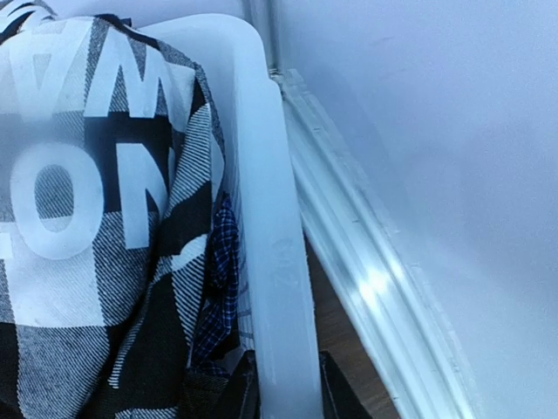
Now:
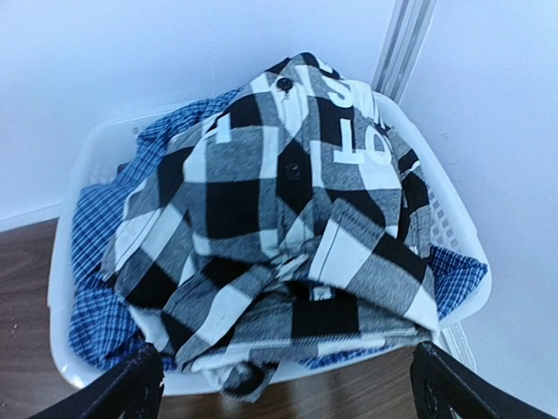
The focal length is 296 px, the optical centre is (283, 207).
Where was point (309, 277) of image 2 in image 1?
out of view
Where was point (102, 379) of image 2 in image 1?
on the gripper
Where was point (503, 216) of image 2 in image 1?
[523, 140]
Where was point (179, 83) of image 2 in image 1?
out of view
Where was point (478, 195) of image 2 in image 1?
[459, 97]
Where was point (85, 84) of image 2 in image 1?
out of view
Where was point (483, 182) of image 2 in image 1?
[465, 66]
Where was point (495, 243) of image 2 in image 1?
[509, 201]
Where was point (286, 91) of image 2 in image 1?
out of view
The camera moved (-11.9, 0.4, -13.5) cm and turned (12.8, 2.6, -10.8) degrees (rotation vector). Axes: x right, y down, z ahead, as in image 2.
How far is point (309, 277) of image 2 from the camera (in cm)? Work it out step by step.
In image 1: out of view, so can't triangulate
Depth by eye ≈ 16.3 cm
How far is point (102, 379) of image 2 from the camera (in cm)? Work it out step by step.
In image 1: it moves with the camera, so can't triangulate
Depth by eye ≈ 6.3 cm
